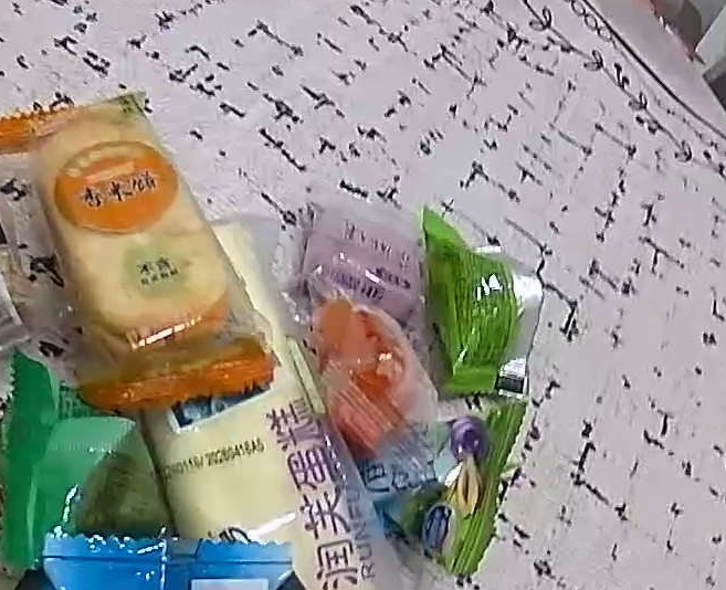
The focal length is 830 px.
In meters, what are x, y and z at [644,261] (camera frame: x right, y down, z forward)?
(0.130, -0.018, 0.362)

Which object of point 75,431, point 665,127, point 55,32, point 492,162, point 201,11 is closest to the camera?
point 75,431

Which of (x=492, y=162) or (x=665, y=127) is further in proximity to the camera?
(x=665, y=127)

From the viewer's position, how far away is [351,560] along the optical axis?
0.175 m

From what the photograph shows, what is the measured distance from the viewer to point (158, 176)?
20.3 cm

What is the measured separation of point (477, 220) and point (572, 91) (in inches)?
5.89

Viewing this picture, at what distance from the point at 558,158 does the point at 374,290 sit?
177 mm

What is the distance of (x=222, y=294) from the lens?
0.186 meters

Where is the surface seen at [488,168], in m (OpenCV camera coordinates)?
(0.055, -0.054, 0.348)

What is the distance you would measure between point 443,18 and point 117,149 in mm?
257

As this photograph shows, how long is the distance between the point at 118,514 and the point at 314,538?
0.141 feet

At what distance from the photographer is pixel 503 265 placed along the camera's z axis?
10.31 inches

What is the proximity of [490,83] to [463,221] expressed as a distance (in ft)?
0.354

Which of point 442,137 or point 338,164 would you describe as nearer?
point 338,164

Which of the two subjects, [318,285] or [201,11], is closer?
[318,285]

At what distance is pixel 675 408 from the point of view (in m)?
0.305

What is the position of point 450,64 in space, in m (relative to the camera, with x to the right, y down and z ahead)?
(0.045, -0.110, 0.383)

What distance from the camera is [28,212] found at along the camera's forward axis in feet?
0.678

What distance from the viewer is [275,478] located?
0.595ft

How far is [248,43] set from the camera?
317 mm

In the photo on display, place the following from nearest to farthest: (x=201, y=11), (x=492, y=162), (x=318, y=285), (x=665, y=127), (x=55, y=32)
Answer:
(x=318, y=285), (x=55, y=32), (x=201, y=11), (x=492, y=162), (x=665, y=127)

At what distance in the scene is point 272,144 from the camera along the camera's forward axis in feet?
0.947

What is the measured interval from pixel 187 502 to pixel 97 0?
208mm
